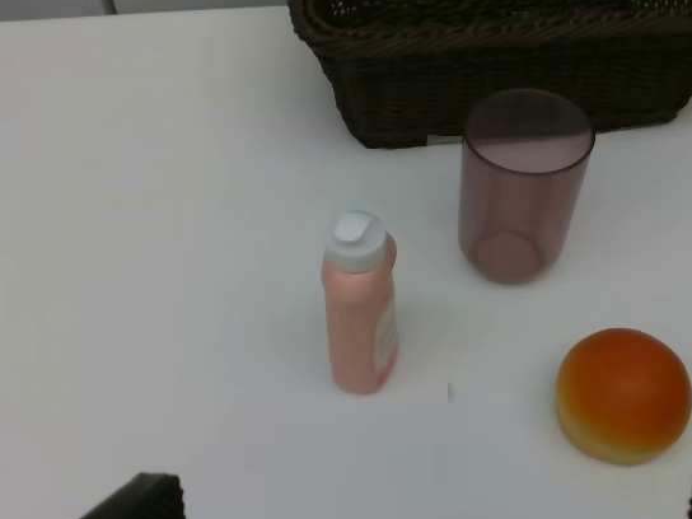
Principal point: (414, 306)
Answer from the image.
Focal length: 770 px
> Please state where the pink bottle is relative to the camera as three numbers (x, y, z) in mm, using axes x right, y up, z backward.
(-23, 25, -331)
